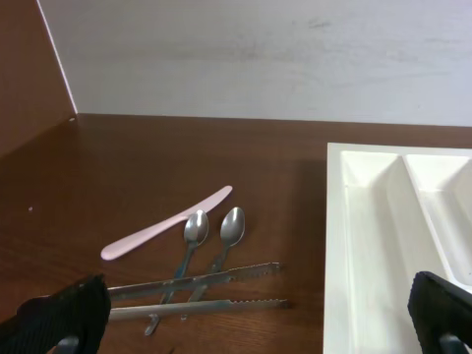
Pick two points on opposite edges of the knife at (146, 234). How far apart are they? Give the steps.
Actual size ≈ 16.5 cm
Edges: (101, 257), (229, 193)
Apparent size = sqrt((229 - 101)^2 + (257 - 193)^2) = 143 px
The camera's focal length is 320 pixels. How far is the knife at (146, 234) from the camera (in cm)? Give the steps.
Distance from the camera = focal length * actual size / apparent size = 320 * 16.5 / 143 = 36.9 cm
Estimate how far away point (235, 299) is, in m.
0.288
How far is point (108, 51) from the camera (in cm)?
61.3
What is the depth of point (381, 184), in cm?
41.9
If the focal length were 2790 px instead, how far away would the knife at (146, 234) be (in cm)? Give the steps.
Distance from the camera = focal length * actual size / apparent size = 2790 * 16.5 / 143 = 321.9 cm
